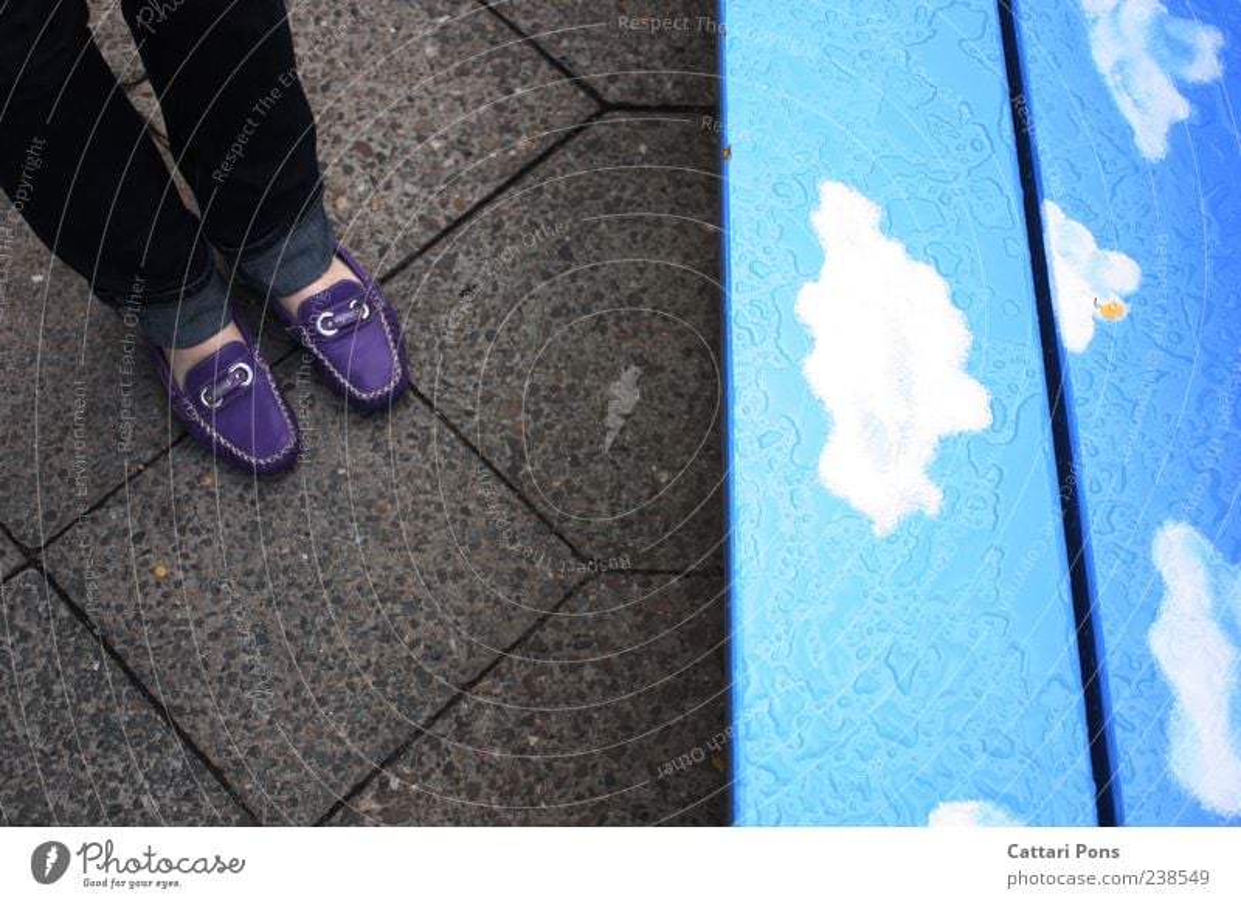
Query: More than 3 m between the camera and the gray paving tile at x=314, y=596?
Result: No.
Query: Less than 0.8 m from the camera: is that where the spot at x=796, y=38 is?
Result: No.
Query: How far are the gray paving tile at x=314, y=596 and the spot at x=1156, y=453 from each other? Round it.
Result: 0.7 m.
Query: i need the depth for the pair of purple shoes
Round it.
Result: 1.6 m.
Query: Guess how far the spot at x=1156, y=453 is from the lens. Round it.
Result: 1.5 m.
Query: The pair of purple shoes at x=256, y=397 and the spot at x=796, y=38: distance? Round it.
Result: 0.6 m.
Query: Depth to the spot at x=269, y=456, please. Round it.
Result: 1.6 m.
